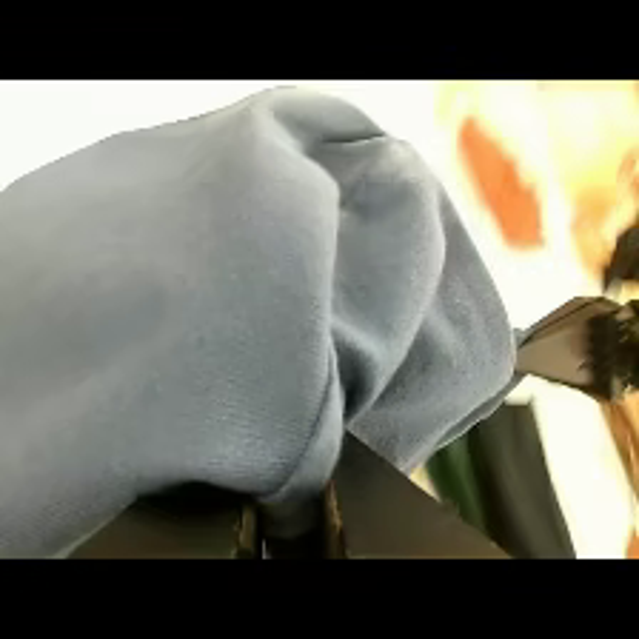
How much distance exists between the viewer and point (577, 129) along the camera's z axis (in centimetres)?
109.8

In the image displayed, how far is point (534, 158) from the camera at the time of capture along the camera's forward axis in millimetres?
1076

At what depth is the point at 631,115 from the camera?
1.081 m

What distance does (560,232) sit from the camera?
3.534ft

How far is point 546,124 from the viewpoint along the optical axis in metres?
1.110

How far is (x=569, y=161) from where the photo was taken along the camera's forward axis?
109.7cm

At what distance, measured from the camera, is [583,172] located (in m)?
1.092

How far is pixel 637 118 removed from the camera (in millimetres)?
1076
